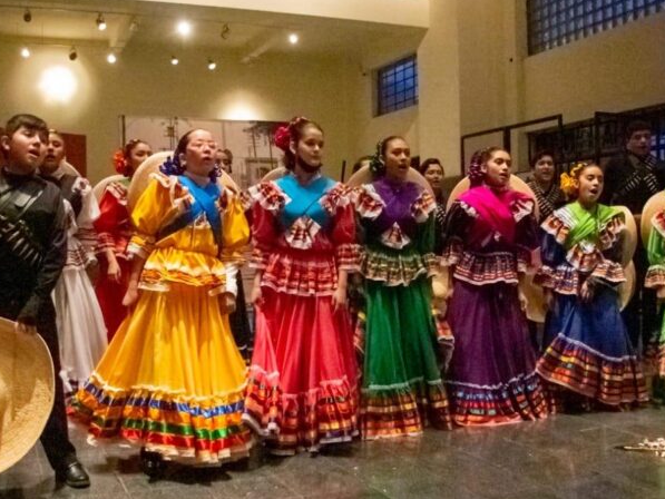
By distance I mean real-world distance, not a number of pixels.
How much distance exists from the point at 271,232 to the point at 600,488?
6.48 feet

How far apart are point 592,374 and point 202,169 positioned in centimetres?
283

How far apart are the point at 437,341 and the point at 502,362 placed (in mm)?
493

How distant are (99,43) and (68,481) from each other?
31.0 feet

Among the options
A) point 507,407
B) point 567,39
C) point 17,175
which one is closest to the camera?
point 17,175

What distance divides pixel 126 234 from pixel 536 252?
2.77 m

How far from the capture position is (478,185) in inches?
198

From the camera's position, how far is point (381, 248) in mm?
4588

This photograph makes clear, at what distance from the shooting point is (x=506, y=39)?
442 inches

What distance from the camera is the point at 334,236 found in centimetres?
430

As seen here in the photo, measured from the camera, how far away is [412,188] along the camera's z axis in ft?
15.3

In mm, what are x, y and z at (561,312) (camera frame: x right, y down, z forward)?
(1466, 404, 5295)

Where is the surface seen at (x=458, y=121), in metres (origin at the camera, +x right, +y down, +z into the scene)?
(1.64, -1.66, 10.70)

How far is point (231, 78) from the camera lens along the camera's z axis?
1272cm

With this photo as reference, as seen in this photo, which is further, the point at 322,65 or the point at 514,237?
the point at 322,65

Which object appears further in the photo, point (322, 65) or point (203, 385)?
point (322, 65)

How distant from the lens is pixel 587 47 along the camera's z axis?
33.1 ft

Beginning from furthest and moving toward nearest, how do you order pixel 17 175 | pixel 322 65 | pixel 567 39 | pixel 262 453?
pixel 322 65 > pixel 567 39 > pixel 262 453 > pixel 17 175

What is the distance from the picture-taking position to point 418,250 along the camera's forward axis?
185 inches

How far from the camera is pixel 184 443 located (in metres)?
3.61

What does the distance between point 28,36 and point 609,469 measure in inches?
399

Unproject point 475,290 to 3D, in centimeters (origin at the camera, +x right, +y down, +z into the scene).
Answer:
(85, 24, 490)

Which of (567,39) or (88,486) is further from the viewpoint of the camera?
(567,39)
